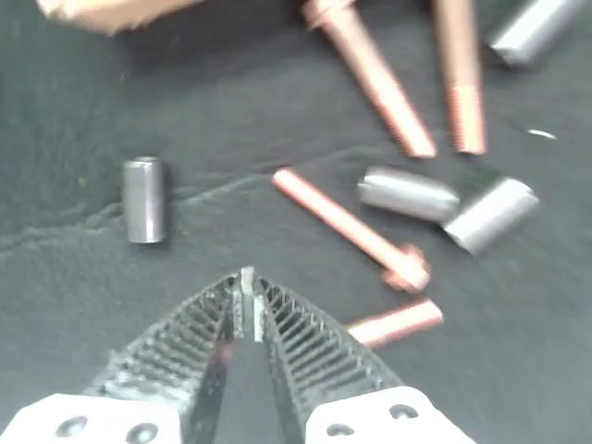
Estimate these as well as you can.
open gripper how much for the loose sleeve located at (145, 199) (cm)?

1.9 cm

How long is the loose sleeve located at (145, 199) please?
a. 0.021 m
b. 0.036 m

b

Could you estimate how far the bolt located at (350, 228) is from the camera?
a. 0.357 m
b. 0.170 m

b

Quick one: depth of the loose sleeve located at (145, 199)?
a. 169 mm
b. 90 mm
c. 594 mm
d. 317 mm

a

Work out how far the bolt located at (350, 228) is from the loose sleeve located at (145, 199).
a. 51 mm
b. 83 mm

b

